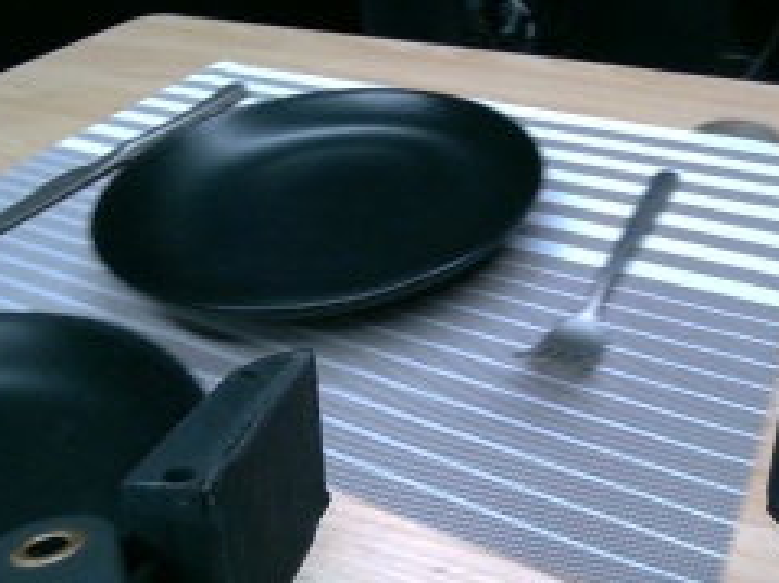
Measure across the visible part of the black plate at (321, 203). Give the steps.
Real size ≈ 19.9 cm
Edges: (98, 248), (539, 160)
Apparent size = √((539 - 98)² + (248 - 160)²) = 450 px
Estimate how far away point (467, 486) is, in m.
0.231
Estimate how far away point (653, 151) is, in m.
0.396
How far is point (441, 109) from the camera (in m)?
0.391
